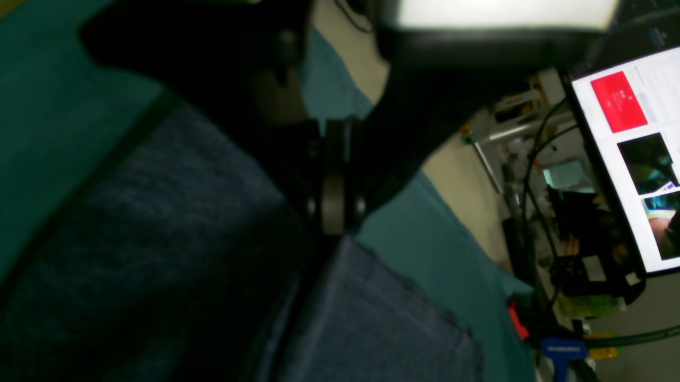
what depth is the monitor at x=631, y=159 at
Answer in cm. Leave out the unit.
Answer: 48.2
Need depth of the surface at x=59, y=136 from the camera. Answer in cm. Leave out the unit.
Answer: 10.4
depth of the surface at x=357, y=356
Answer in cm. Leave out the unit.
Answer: 18.4
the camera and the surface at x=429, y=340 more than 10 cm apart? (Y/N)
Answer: Y
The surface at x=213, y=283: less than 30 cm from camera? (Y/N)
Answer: Y
